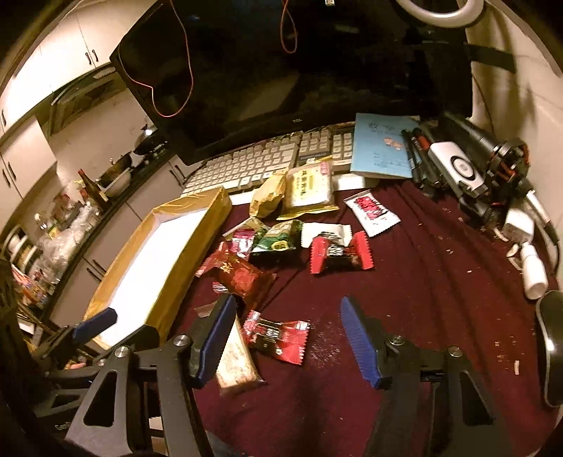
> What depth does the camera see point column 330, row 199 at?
26.8 cm
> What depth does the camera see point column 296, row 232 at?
23.4 cm
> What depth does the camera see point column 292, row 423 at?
12.1 cm
